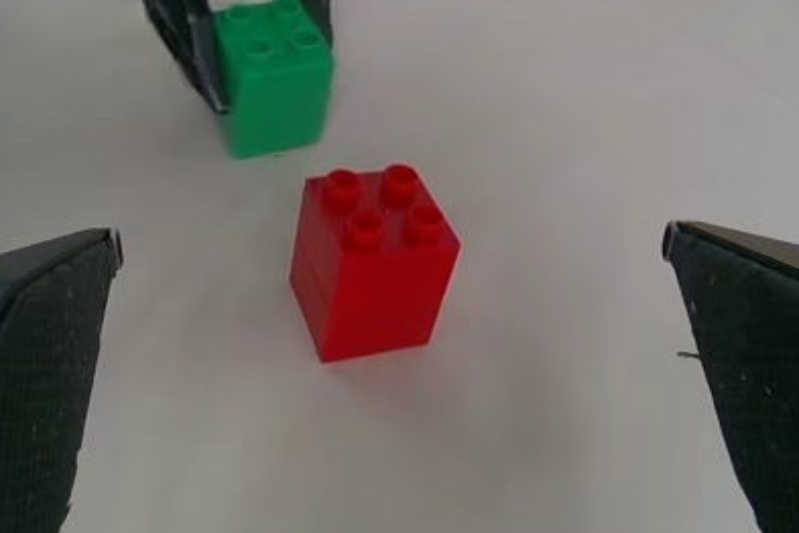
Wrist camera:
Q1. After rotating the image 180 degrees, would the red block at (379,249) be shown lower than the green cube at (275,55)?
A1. No.

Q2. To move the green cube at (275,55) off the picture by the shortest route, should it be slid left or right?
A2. Left.

